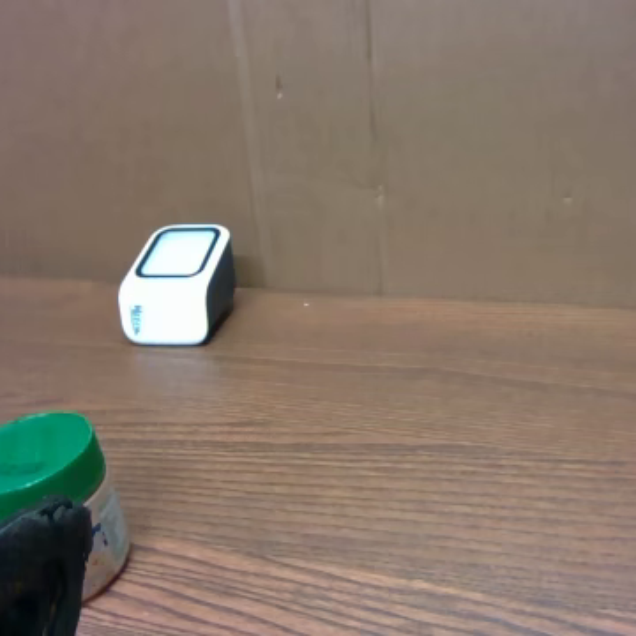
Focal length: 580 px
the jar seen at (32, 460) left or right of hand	Left.
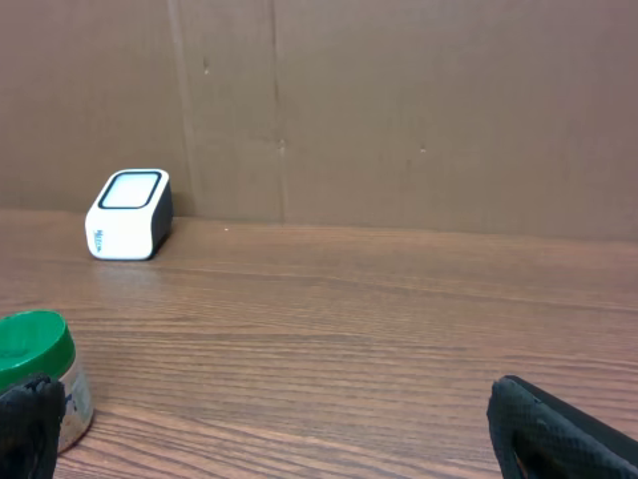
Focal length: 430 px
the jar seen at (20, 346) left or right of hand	Left.
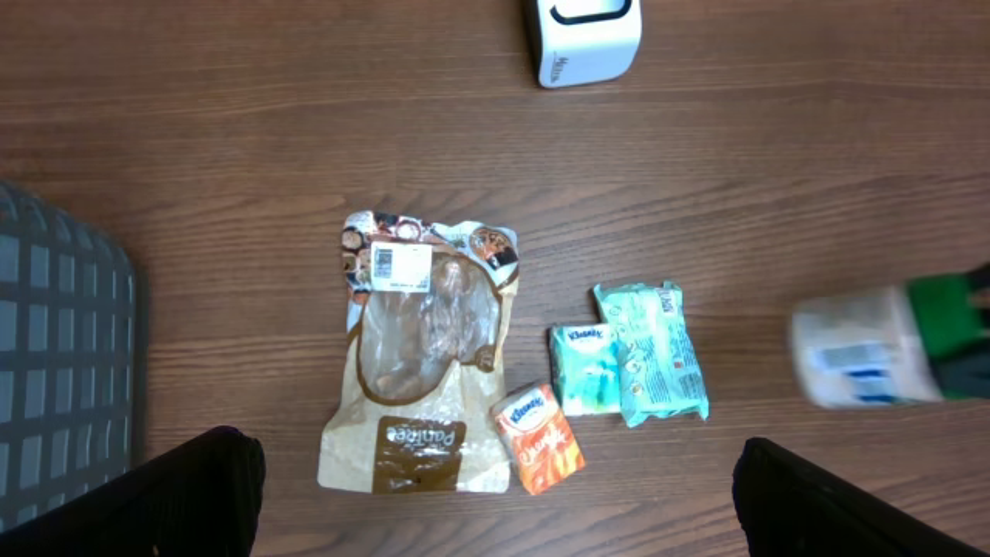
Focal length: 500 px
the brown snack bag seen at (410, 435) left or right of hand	Left.
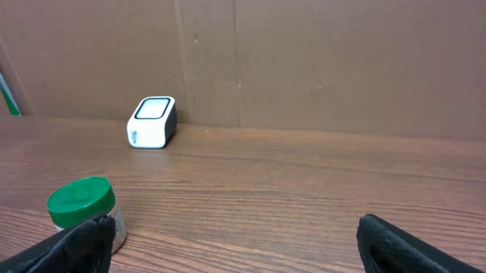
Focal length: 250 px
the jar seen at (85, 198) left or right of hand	Left.
